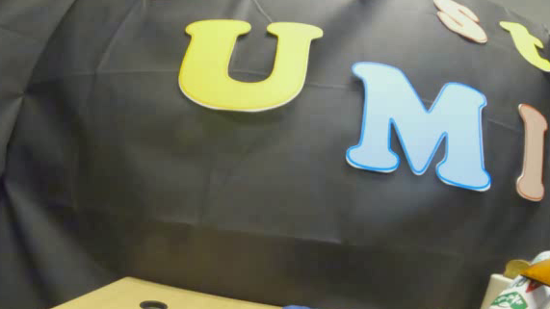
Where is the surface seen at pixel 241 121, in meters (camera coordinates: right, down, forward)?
(-0.082, -0.095, 0.774)

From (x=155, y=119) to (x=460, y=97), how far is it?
2.741 ft

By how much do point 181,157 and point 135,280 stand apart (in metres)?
0.388

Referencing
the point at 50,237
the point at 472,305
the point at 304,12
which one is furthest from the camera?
the point at 304,12

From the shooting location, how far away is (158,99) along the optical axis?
2.478ft

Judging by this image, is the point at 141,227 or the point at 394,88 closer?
the point at 141,227

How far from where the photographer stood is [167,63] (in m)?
0.785

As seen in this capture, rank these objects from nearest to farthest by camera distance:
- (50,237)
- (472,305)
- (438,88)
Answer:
(472,305) < (50,237) < (438,88)

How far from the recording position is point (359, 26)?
87.0 cm

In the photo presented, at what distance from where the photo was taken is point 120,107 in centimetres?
74.9

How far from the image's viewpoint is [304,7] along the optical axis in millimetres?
898

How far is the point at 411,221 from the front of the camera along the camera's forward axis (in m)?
0.691

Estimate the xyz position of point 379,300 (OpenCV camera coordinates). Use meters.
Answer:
(0.262, 0.385, 0.645)

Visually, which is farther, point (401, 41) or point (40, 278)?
point (401, 41)

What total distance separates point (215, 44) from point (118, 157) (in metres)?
0.428

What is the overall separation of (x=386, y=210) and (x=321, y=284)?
256 millimetres

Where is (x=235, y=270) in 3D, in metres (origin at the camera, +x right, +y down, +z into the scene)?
(-0.094, 0.311, 0.686)

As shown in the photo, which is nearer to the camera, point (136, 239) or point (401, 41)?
point (136, 239)

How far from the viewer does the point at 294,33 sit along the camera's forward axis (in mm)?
828

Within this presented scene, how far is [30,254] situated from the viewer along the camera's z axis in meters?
0.648

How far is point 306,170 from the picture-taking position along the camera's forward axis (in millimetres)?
737

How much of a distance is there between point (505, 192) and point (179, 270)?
93.0cm

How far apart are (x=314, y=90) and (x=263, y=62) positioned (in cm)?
15.9
